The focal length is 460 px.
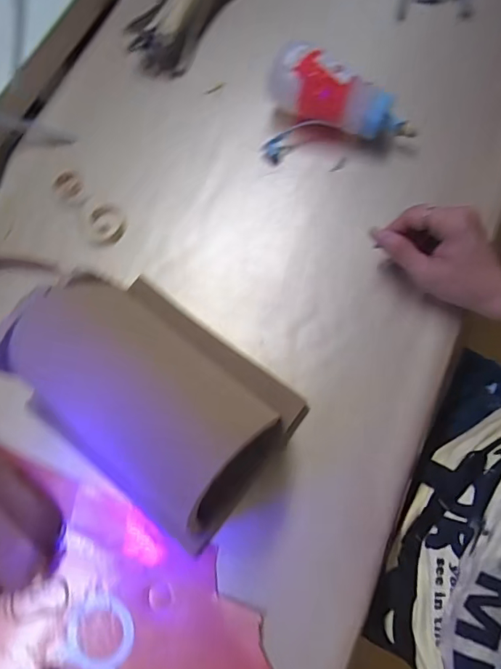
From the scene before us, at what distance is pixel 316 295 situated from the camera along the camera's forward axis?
0.449 meters

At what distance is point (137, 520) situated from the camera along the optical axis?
397 millimetres

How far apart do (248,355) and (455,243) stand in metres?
0.202

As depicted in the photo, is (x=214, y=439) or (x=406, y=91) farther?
(x=406, y=91)

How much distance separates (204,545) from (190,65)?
0.507m

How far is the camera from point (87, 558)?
39.5cm

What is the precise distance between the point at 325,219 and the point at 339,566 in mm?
321

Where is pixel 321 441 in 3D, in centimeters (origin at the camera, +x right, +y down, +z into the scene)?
(6.2, 9.3, 40.6)

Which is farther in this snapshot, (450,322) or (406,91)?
(406,91)

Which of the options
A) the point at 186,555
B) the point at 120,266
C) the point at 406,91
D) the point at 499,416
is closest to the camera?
the point at 186,555

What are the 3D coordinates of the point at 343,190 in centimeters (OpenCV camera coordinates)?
(9.7, -15.1, 48.5)

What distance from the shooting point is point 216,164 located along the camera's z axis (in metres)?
0.513

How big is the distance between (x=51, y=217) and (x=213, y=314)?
0.690 feet

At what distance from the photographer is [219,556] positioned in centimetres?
38.6

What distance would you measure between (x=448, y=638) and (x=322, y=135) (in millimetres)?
448

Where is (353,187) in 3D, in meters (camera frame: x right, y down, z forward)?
(0.108, -0.152, 0.483)

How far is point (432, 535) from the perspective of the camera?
0.363 m

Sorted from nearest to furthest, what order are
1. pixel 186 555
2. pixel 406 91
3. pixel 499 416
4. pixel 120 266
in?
pixel 186 555, pixel 499 416, pixel 120 266, pixel 406 91

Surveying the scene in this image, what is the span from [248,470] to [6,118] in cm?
45.8

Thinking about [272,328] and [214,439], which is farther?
[272,328]

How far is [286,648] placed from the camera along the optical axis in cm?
36.1

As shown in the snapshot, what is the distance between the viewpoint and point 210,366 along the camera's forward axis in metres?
0.409

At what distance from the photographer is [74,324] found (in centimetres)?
36.7
